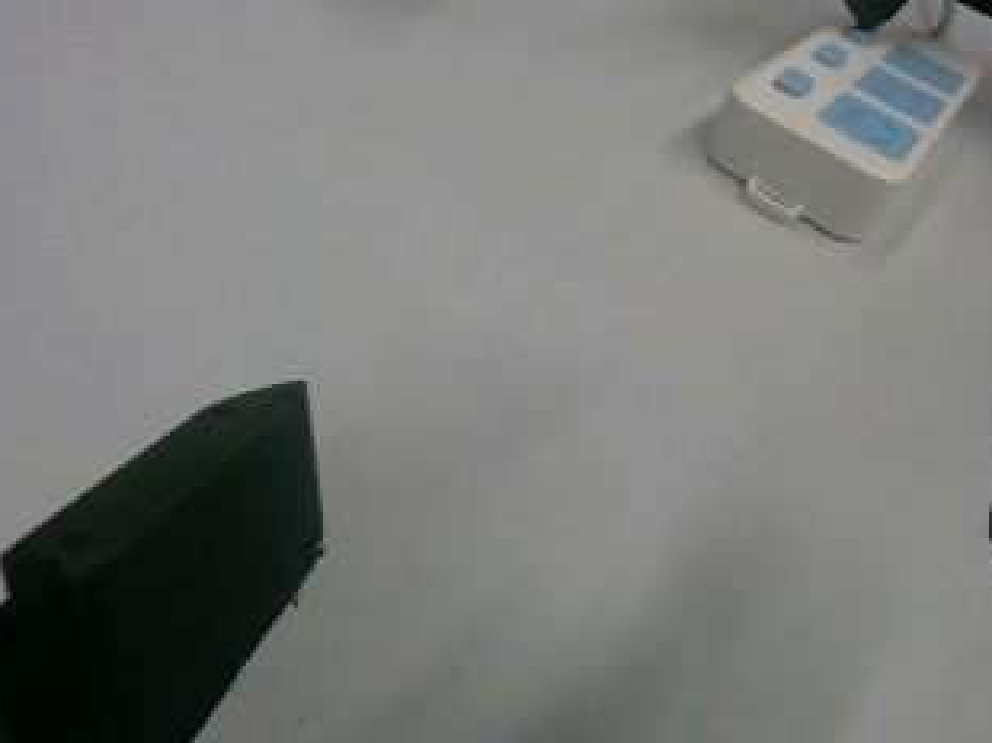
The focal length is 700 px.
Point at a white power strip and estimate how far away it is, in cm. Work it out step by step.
Pixel: (833, 116)
Edge pixels: (756, 67), (922, 170)
Apparent size = sqrt((922 - 756)^2 + (170 - 67)^2) = 195 px
True size: about 7.2 cm
Distance from the camera = focal length * true size / apparent size = 700 * 7.2 / 195 = 25.8 cm
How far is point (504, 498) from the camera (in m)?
0.15
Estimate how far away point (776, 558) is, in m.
0.16
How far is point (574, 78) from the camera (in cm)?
28.7
